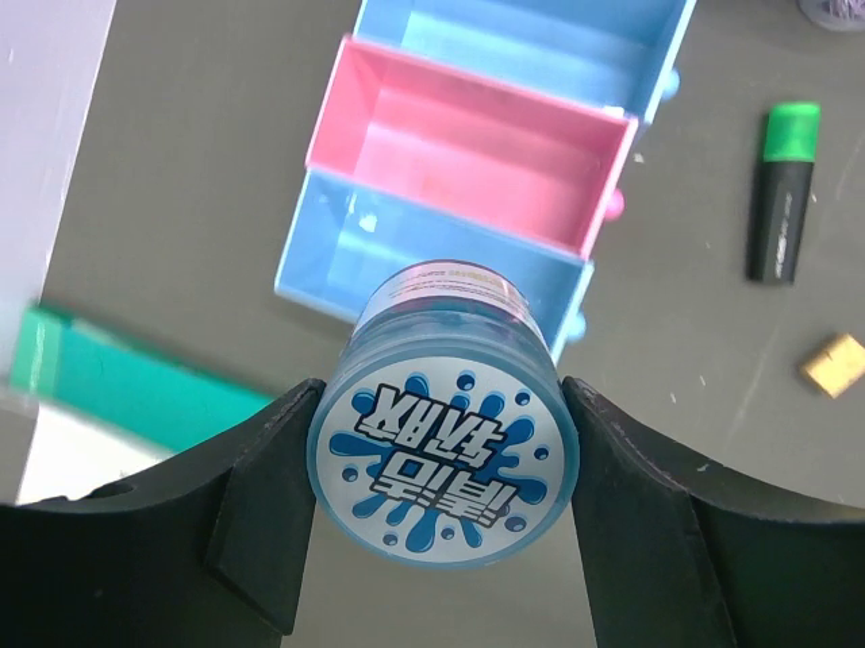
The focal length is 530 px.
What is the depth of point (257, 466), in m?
0.093
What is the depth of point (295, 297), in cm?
31.2
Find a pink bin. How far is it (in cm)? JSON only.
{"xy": [523, 162], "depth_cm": 34.5}
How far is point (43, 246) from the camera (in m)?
0.407
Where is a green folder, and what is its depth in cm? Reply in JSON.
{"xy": [76, 365], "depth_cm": 40.2}
